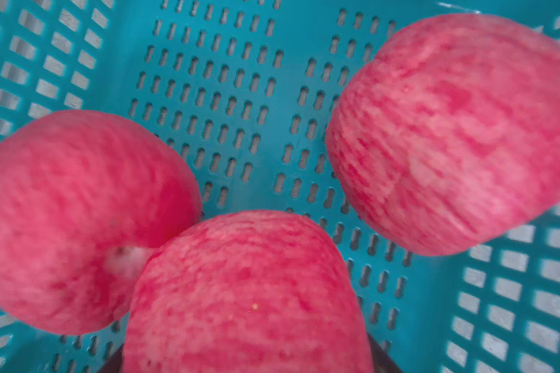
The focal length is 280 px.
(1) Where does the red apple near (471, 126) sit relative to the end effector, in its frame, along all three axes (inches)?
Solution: 2.2 inches right, 2.6 inches up, 0.2 inches forward
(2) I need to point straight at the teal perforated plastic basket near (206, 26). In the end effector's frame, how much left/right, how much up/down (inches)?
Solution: 1.1 inches left, 3.4 inches up
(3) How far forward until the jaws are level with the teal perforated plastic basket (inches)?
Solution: 4.3 inches
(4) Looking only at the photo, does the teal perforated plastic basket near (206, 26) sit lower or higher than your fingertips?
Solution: higher
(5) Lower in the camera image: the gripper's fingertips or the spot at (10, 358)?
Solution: the spot at (10, 358)
